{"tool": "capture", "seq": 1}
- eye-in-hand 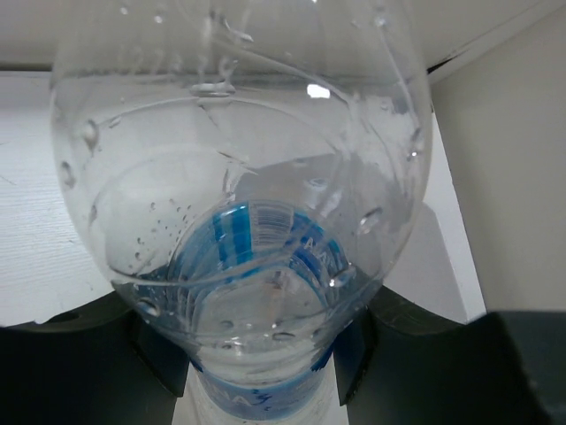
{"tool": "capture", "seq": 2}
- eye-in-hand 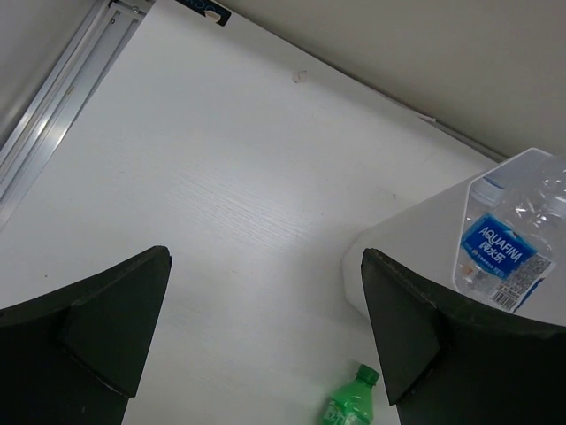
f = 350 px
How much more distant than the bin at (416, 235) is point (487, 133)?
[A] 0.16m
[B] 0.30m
B
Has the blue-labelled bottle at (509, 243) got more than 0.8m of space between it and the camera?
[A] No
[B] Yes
A
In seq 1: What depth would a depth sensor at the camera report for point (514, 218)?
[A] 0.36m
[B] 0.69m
B
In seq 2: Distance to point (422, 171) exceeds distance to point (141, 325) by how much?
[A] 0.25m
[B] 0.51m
B
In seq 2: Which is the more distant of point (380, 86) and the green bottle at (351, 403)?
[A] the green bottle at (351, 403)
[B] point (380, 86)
B
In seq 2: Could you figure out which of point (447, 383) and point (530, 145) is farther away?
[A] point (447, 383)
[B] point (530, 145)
B
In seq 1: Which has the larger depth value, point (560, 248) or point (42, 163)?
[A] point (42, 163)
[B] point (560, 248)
B
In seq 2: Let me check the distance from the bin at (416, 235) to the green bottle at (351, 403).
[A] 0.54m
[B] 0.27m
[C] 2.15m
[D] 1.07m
B
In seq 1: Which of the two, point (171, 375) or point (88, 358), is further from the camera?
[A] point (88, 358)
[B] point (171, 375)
B
